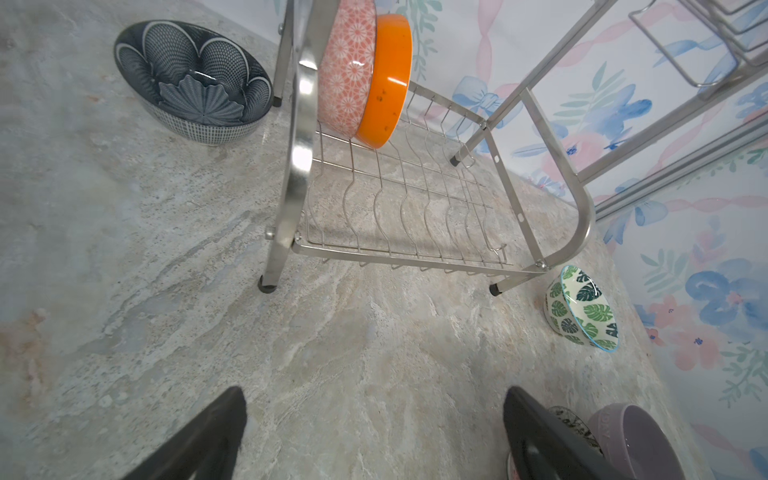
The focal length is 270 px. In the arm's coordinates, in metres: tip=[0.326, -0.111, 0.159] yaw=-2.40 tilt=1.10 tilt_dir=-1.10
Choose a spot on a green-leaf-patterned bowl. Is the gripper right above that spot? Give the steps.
Green-leaf-patterned bowl: at (574, 319)
Spot straight below the gripper: (284, 417)
Offset right in the image ≈ 0.356 m
Offset up in the image ≈ 0.108 m
Image right, in the arm's axes = (cos(yaw), sin(yaw)) = (cos(-2.40), sin(-2.40)) = (-0.737, -0.675)
Image up, in the arm's axes = (-sin(yaw), cos(yaw)) = (0.675, -0.737)
Move = offset right · image right + offset up · image up = 0.356 · (-0.737, -0.675) + 0.108 · (0.675, -0.737) = (-0.189, -0.320) m
Goal = tip + move = (0.326, -0.111) + (-0.189, -0.320) = (0.137, -0.431) m
Length of the move = √((-0.189)² + (-0.320)²) = 0.372 m
Lined up (within 0.02 m)? 0.372 ≥ 0.02, so no
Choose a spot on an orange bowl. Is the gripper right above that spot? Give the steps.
Orange bowl: at (390, 81)
Spot straight below the gripper: (284, 417)
Offset right in the image ≈ 0.022 m
Offset up in the image ≈ 0.234 m
Image right, in the arm's axes = (cos(yaw), sin(yaw)) = (cos(-2.40), sin(-2.40)) = (-0.737, -0.675)
Image up, in the arm's axes = (-sin(yaw), cos(yaw)) = (0.675, -0.737)
Move = offset right · image right + offset up · image up = 0.022 · (-0.737, -0.675) + 0.234 · (0.675, -0.737) = (0.142, -0.187) m
Goal = tip + move = (0.326, -0.111) + (0.142, -0.187) = (0.468, -0.298) m
Length of the move = √(0.142² + (-0.187)²) = 0.235 m
Lined up (within 0.02 m)? 0.235 ≥ 0.02, so no
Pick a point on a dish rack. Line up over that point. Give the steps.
Dish rack: at (446, 227)
Spot straight below the gripper: (284, 417)
Offset right in the image ≈ 0.197 m
Offset up in the image ≈ 0.229 m
Image right, in the arm's axes = (cos(yaw), sin(yaw)) = (cos(-2.40), sin(-2.40)) = (-0.737, -0.675)
Image up, in the arm's axes = (-sin(yaw), cos(yaw)) = (0.675, -0.737)
Move = offset right · image right + offset up · image up = 0.197 · (-0.737, -0.675) + 0.229 · (0.675, -0.737) = (0.009, -0.302) m
Goal = tip + move = (0.326, -0.111) + (0.009, -0.302) = (0.335, -0.413) m
Length of the move = √(0.009² + (-0.302)²) = 0.302 m
Lined up before the move (within 0.02 m)? 0.302 ≥ 0.02, so no
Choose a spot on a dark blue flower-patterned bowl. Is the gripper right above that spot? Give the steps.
Dark blue flower-patterned bowl: at (201, 84)
Spot straight below the gripper: (284, 417)
Offset right in the image ≈ -0.136 m
Offset up in the image ≈ 0.270 m
Image right, in the arm's axes = (cos(yaw), sin(yaw)) = (cos(-2.40), sin(-2.40)) = (-0.737, -0.675)
Image up, in the arm's axes = (-sin(yaw), cos(yaw)) = (0.675, -0.737)
Move = offset right · image right + offset up · image up = -0.136 · (-0.737, -0.675) + 0.270 · (0.675, -0.737) = (0.282, -0.107) m
Goal = tip + move = (0.326, -0.111) + (0.282, -0.107) = (0.608, -0.218) m
Length of the move = √(0.282² + (-0.107)²) = 0.302 m
Lined up (within 0.02 m)? 0.302 ≥ 0.02, so no
